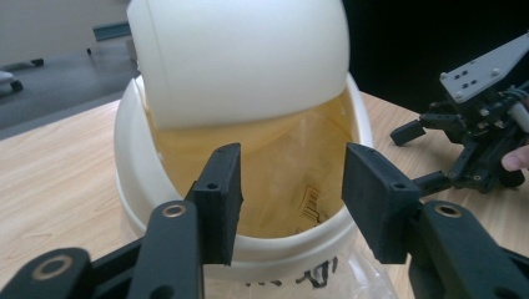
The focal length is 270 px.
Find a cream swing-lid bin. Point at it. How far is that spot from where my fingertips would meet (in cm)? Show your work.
Where the fingertips would meet: at (289, 165), depth: about 11.2 cm
Cream swing-lid bin: at (245, 81), depth: about 10.1 cm
Ahead = object depth - fingertip depth = 10.1 - 11.2 = -1.1 cm
Right of the fingertips: about -1.7 cm
Down from the fingertips: about -3.2 cm
Total distance = sqrt(ahead^2 + right^2 + down^2) = sqrt((-1.1)^2 + (-1.7)^2 + (-3.2)^2) = 3.8 cm
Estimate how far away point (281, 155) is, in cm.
20.2
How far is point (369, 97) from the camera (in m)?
0.488
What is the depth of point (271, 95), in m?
0.106
